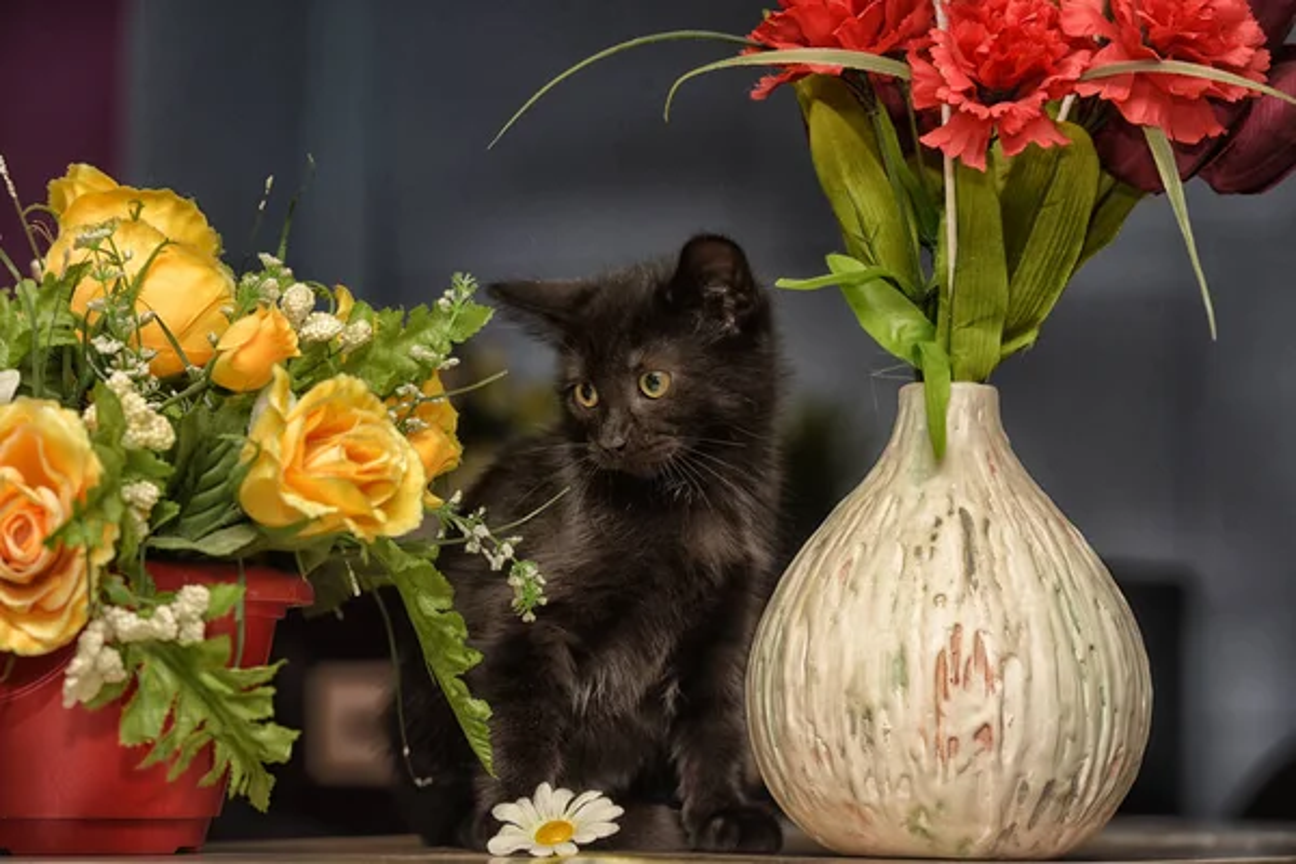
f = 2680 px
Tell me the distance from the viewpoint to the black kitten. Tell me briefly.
Depth: 39.0 inches.

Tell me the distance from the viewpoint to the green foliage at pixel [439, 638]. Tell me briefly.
Depth: 35.4 inches.

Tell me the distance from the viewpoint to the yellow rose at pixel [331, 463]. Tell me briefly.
Depth: 33.4 inches.

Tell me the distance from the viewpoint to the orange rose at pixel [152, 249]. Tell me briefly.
Depth: 35.5 inches.

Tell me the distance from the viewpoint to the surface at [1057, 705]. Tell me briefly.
Depth: 33.9 inches.

